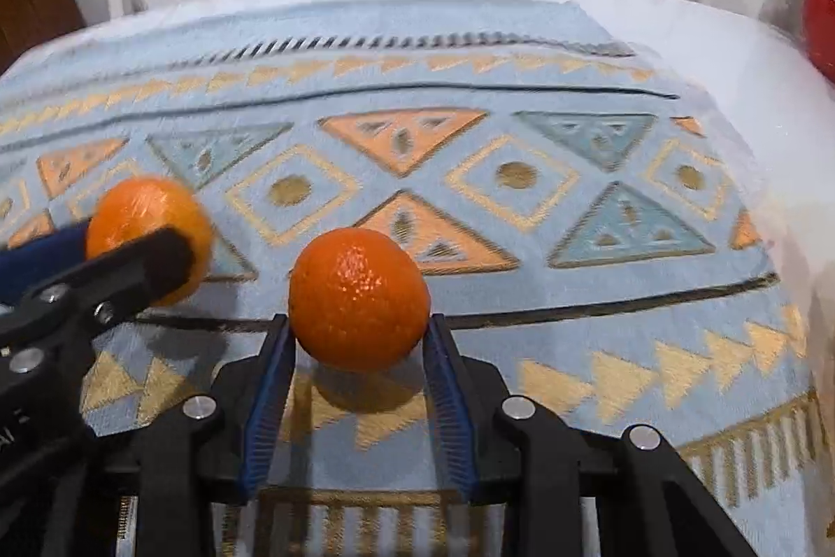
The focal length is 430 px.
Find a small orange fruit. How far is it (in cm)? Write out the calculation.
Location: (357, 293)
Endpoints: (354, 371), (364, 229)
Size in the image = sqrt((364 - 354)**2 + (371 - 229)**2) = 142 px
True size ~ 3.9 cm
Distance = focal length * true size / size in the image = 430 * 3.9 / 142 = 11.8 cm
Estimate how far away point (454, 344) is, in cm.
10.1
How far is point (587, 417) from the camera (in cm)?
11.5
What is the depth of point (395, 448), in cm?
11.9
